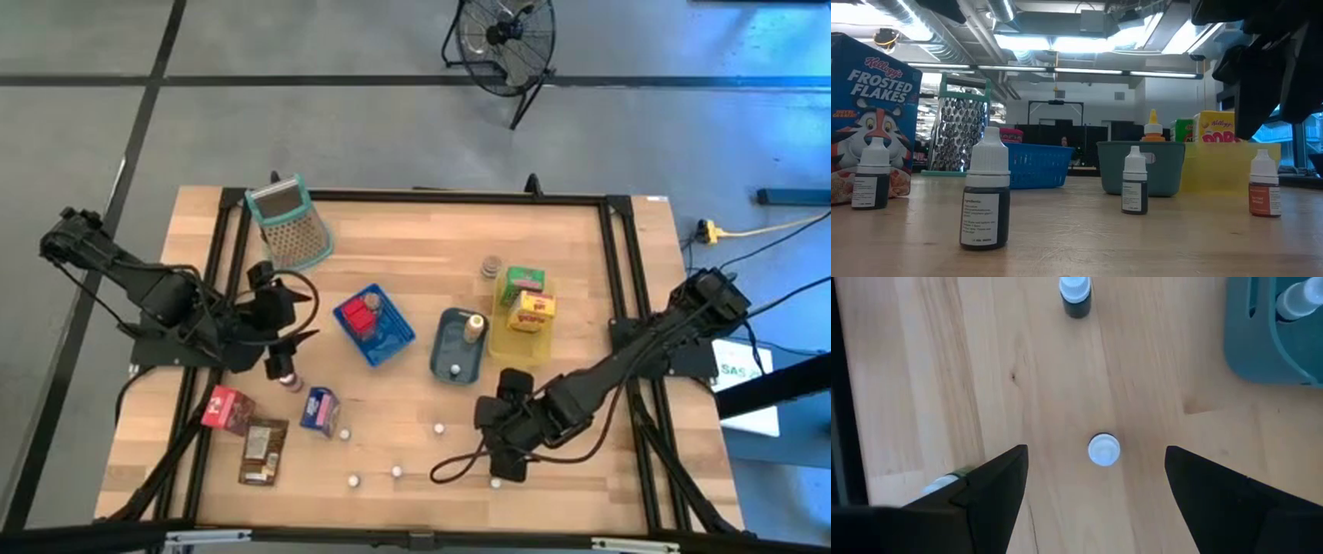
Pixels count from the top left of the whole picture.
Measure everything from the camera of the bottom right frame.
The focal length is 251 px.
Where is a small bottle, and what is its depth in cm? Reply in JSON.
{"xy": [1103, 449], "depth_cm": 13.1}
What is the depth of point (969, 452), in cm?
17.7
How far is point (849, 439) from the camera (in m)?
0.183
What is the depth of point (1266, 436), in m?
0.164
